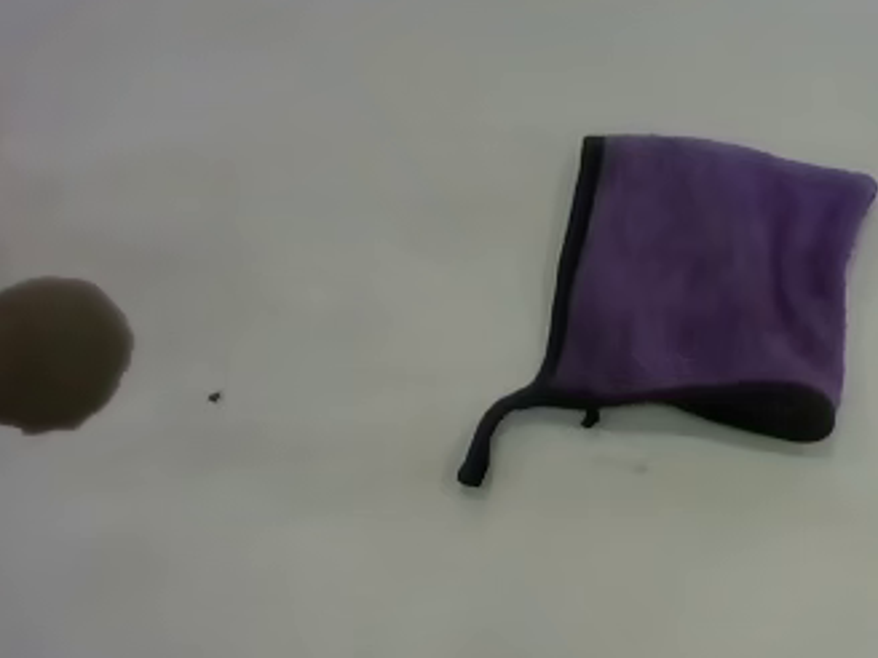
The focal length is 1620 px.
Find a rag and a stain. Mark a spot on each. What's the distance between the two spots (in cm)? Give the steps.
Rag: pixel (708, 290), depth ~ 57.8 cm
Stain: pixel (41, 351), depth ~ 57.3 cm
Difference in the image plane ~ 23.4 cm
Depth difference = 57.8 - 57.3 = 0.5 cm
Distance = sqrt(difference in the image plane**2 + depth difference**2) = sqrt(23.4**2 + 0.5**2) = 23.4 cm
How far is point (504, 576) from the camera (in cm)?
53.5
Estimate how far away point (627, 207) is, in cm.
59.8
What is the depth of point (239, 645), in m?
0.521
